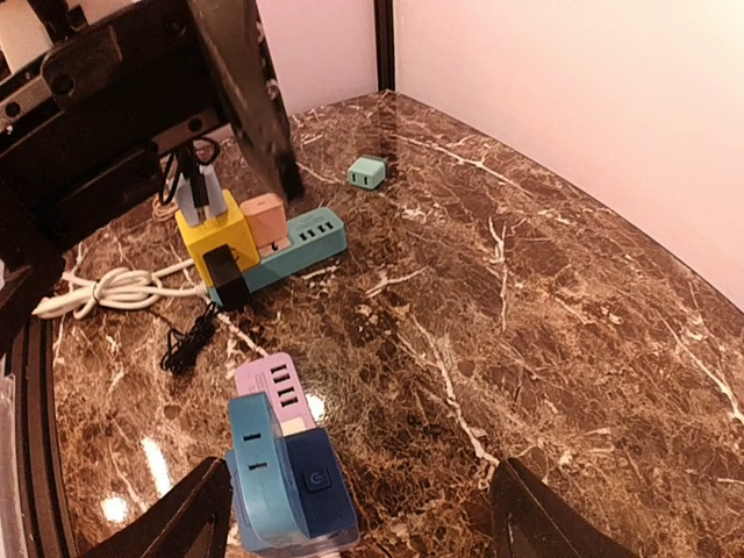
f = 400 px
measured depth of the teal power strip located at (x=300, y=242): 40.6cm
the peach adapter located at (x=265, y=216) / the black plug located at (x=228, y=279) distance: 9.3cm
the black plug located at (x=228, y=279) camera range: 31.6cm
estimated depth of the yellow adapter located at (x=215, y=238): 33.8cm
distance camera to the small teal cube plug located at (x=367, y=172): 50.6cm
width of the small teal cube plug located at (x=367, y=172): 5.1cm
